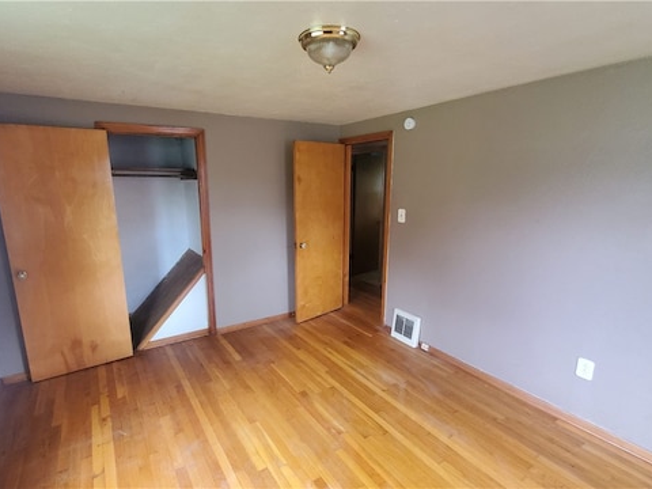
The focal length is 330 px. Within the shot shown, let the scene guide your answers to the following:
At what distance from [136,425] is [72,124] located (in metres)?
2.12

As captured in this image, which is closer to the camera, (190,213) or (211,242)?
(211,242)

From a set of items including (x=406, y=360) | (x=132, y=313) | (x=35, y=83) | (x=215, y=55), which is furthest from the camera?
(x=132, y=313)

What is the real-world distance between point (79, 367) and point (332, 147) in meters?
2.97

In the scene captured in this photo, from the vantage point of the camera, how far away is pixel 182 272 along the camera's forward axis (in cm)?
345

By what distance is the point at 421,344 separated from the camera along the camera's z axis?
9.81 feet

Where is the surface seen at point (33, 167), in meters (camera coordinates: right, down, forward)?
(-2.00, -0.52, 2.08)

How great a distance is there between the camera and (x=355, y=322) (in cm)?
352

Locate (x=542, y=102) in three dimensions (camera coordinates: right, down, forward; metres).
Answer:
(1.28, -0.85, 2.07)

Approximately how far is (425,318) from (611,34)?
2.15m

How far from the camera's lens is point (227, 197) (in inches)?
118

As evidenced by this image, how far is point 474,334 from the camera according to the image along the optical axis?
8.54 feet

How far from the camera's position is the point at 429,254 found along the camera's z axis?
2.84m

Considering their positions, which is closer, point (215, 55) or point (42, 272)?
point (215, 55)

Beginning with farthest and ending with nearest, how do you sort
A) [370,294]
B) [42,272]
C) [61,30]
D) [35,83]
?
1. [370,294]
2. [42,272]
3. [35,83]
4. [61,30]

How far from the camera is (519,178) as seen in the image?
87.7 inches

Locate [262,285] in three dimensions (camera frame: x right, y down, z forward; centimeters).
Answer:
(-68, 43, 339)

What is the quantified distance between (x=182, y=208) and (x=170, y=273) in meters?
0.78

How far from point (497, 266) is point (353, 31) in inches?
72.7

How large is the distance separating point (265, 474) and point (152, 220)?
9.61ft

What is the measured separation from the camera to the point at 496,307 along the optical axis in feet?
8.06

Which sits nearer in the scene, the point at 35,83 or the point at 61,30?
the point at 61,30

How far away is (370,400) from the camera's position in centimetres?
228
